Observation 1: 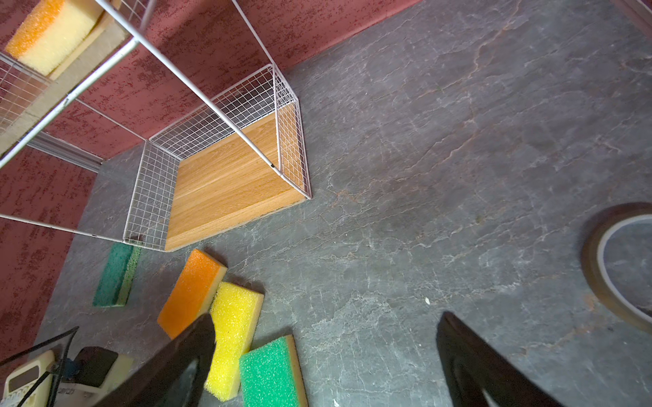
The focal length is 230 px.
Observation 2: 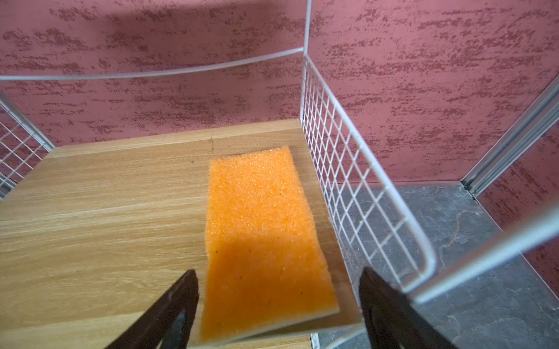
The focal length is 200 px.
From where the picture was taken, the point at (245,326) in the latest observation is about 9 cm away.
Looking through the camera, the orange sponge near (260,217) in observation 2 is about 13 cm away.
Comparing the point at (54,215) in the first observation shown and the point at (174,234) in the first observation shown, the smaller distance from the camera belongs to the point at (174,234) in the first observation shown.
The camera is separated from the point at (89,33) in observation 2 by 28 cm.
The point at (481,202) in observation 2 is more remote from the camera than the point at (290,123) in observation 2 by 26 cm.
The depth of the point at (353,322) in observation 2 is 11 cm.
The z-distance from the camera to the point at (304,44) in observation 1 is 46 cm.
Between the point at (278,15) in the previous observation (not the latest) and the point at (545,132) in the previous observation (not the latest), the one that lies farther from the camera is the point at (278,15) in the previous observation (not the latest).
